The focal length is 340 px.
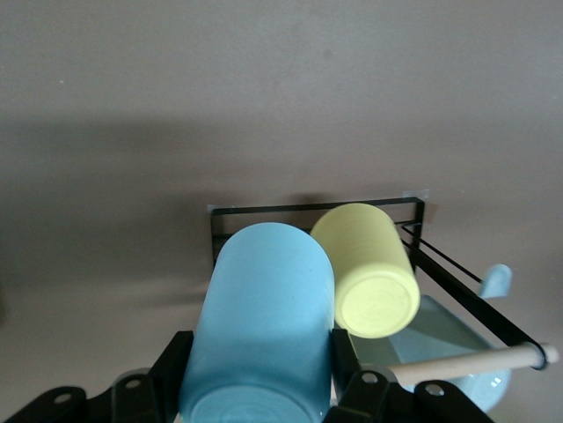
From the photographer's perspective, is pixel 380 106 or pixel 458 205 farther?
pixel 458 205

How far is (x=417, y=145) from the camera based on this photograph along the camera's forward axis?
0.364 metres

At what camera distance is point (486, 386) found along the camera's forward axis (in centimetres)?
25.4

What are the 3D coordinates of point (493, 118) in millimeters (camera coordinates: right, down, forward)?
(231, -106, 372)

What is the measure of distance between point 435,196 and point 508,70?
5.87 inches

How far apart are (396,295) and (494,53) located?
29.4cm

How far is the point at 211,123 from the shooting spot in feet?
1.030

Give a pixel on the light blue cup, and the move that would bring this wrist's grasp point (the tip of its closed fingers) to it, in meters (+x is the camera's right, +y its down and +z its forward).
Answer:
(259, 326), offset (0.002, -0.022, -0.041)

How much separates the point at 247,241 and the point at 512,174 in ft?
1.228

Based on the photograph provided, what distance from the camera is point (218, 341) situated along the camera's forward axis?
0.122 metres

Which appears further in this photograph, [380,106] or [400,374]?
[380,106]

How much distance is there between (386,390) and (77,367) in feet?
1.272

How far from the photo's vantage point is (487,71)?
35.2cm

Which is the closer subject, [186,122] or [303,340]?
[303,340]

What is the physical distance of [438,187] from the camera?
1.271 feet

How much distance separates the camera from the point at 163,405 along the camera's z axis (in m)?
0.116

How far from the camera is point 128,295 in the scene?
0.356 meters

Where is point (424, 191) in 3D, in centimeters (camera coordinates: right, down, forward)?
(15.9, -2.7, 38.6)
